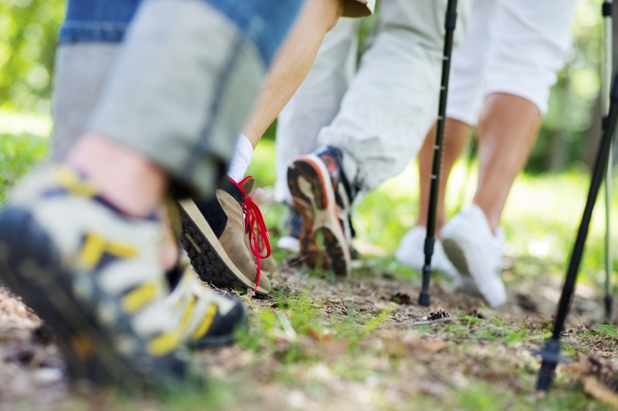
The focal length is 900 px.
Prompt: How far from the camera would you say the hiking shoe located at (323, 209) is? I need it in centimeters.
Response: Approx. 194.4 cm

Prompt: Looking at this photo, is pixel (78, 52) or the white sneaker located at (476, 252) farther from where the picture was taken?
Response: The white sneaker located at (476, 252)

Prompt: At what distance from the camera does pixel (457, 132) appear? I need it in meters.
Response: Approx. 2.504 m

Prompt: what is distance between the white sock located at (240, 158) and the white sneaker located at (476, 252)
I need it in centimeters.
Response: Approx. 70.3 cm

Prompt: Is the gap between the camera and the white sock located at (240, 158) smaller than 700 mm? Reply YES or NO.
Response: NO

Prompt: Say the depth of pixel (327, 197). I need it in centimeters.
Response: Approx. 193.0 cm

